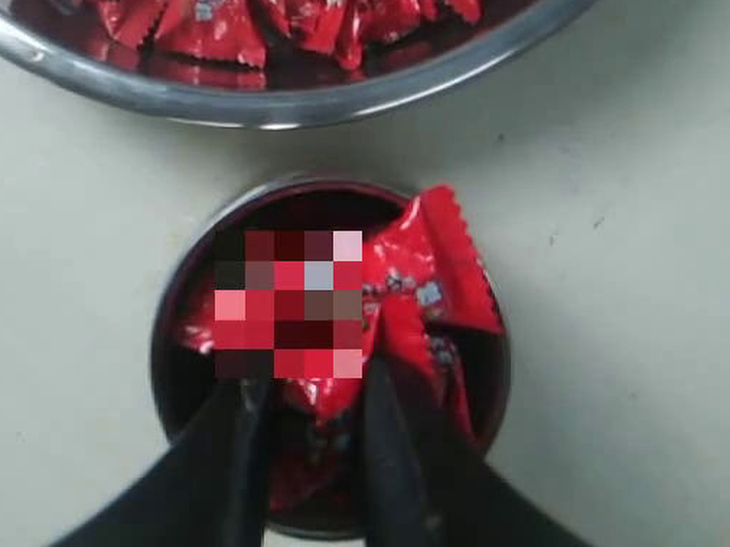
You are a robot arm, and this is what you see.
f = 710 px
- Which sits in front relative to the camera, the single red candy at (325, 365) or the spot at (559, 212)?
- the single red candy at (325, 365)
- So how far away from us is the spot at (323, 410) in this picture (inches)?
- roughly 4.2 inches
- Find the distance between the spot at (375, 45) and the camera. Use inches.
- roughly 7.0 inches
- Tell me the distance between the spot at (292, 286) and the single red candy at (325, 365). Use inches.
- roughly 0.6 inches
